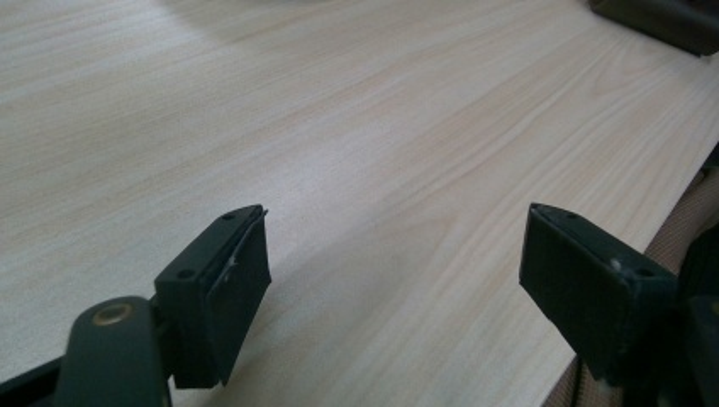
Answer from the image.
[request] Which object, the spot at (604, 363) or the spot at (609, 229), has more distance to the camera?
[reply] I'd go with the spot at (609, 229).
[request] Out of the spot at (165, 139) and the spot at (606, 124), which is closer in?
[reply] The spot at (165, 139) is the nearer one.
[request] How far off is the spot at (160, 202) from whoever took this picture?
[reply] 13 centimeters from the camera.
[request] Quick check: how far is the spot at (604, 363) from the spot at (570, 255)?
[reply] Looks like 2 centimeters.
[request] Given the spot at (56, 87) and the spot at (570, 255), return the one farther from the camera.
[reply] It would be the spot at (56, 87).
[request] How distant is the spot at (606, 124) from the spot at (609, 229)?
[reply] Just about 7 centimeters.
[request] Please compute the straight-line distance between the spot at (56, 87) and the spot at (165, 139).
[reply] About 4 centimeters apart.
